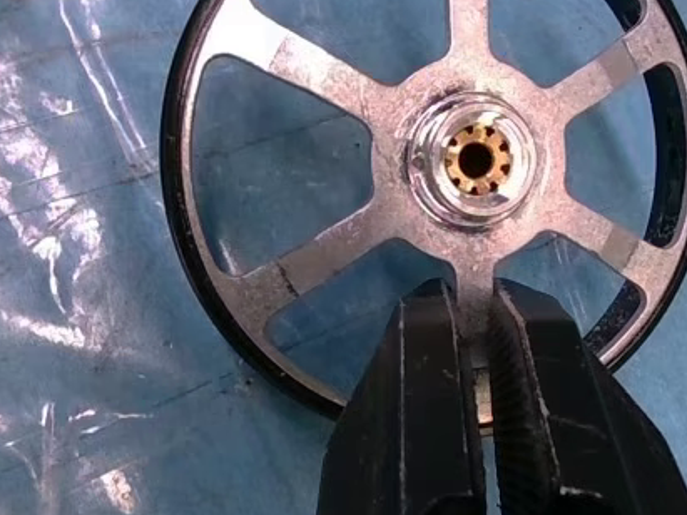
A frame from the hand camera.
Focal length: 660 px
What is the distance between the camera and the surface at (x=315, y=159)?
12.0 cm.
Camera-to-surface at (x=417, y=455) range?
6.3 cm.
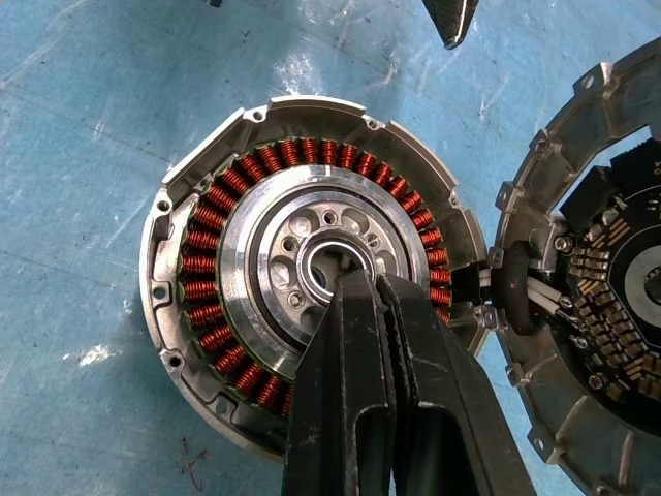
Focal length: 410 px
What is the distance between the camera and the surface at (x=213, y=153)?
10.0 cm.
Camera-to-surface at (x=458, y=275) range?
12.1 cm.
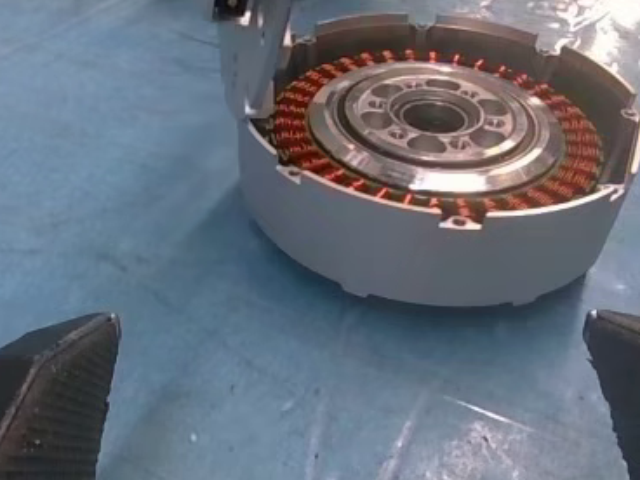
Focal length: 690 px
What is the distance between the camera and the surface at (x=406, y=207)?
12.5 cm.
Camera-to-surface at (x=138, y=428) range?
12.4 cm.
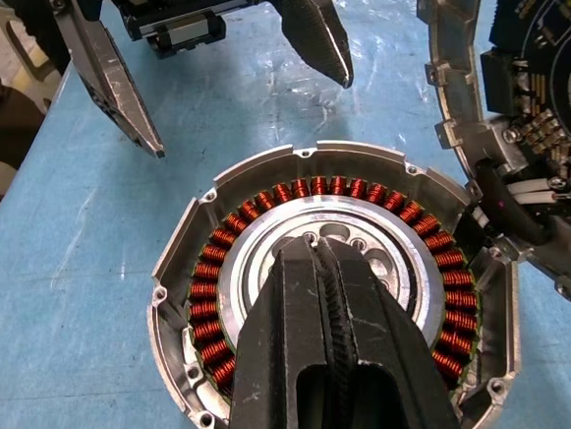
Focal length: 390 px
What is the distance between the camera and the surface at (x=531, y=118)?
8.5 cm.
Camera-to-surface at (x=429, y=322) range?
9.8 cm.
